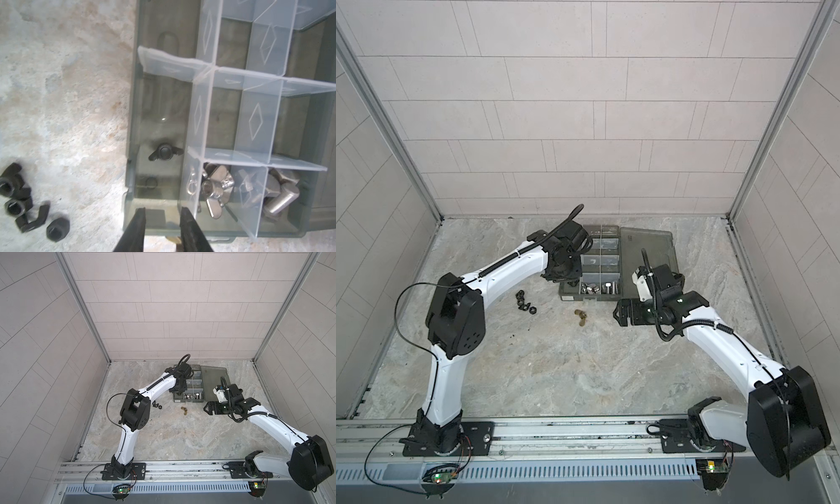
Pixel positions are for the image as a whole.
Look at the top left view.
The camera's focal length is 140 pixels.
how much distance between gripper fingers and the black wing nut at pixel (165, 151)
about 8.0 centimetres
